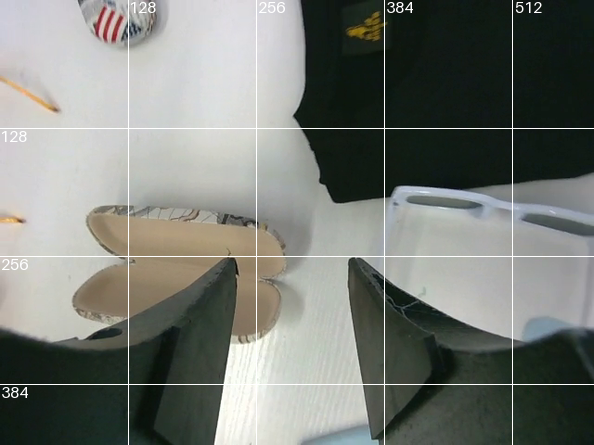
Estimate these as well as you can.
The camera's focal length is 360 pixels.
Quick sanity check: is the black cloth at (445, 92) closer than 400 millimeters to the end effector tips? yes
